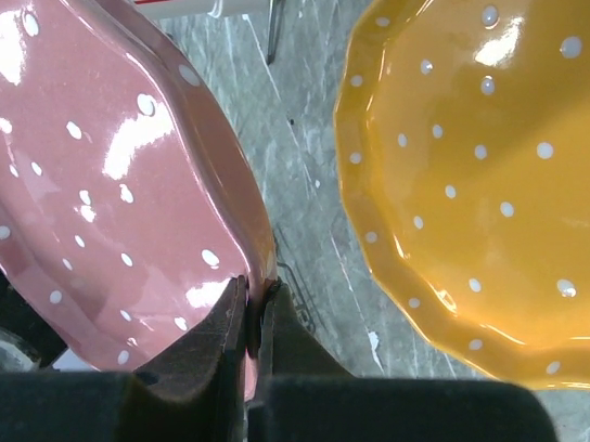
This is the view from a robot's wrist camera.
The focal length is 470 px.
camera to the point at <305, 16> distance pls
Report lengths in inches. Maybe 13 inches.
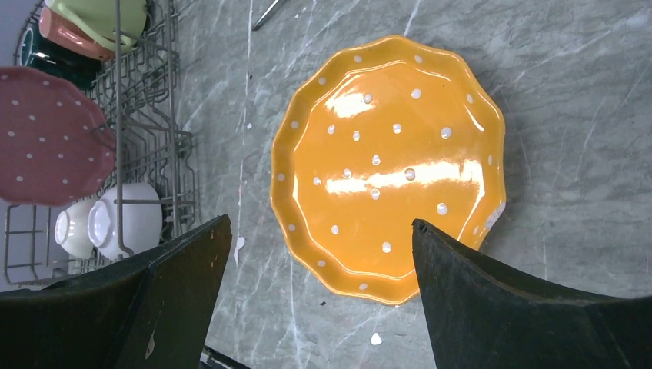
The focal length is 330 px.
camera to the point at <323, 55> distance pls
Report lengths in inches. Maybe 12 inches.
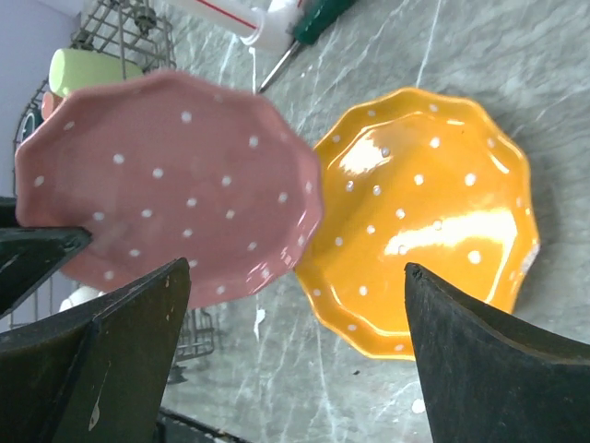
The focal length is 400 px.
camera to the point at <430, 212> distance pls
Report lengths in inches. Maybe 11 inches.
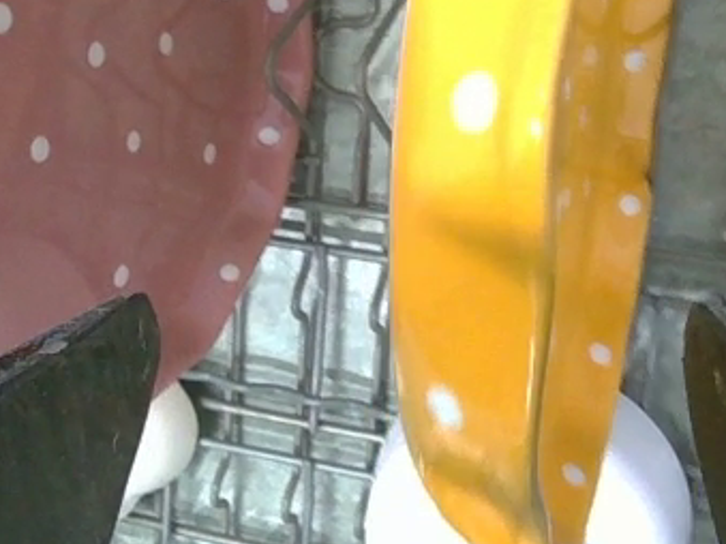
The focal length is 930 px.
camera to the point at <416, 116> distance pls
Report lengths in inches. Maybe 5 inches.
